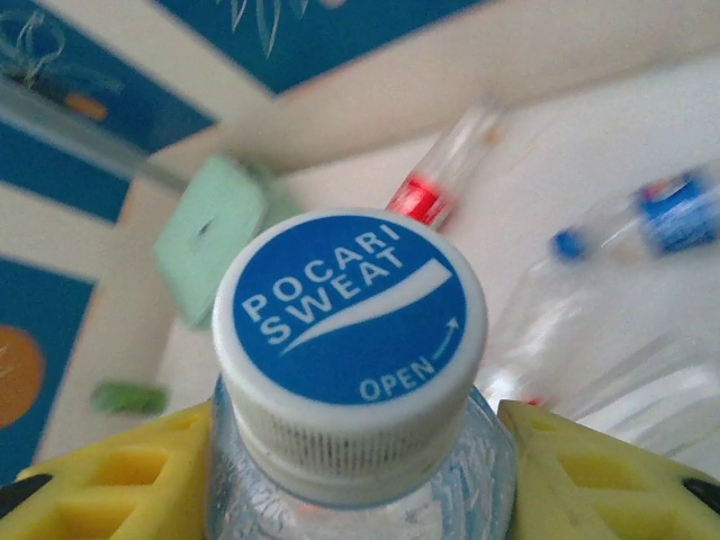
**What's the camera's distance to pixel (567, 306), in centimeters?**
39.5

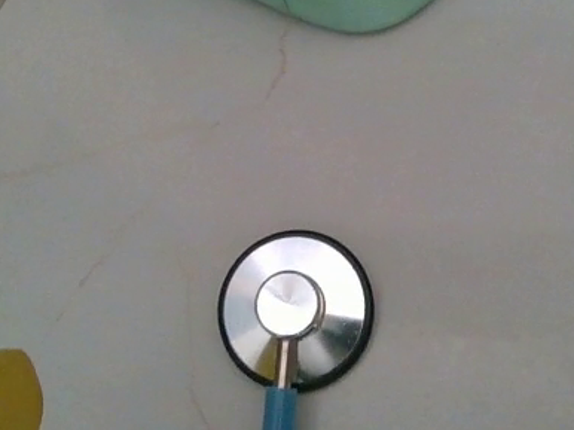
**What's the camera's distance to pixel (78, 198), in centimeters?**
23.2

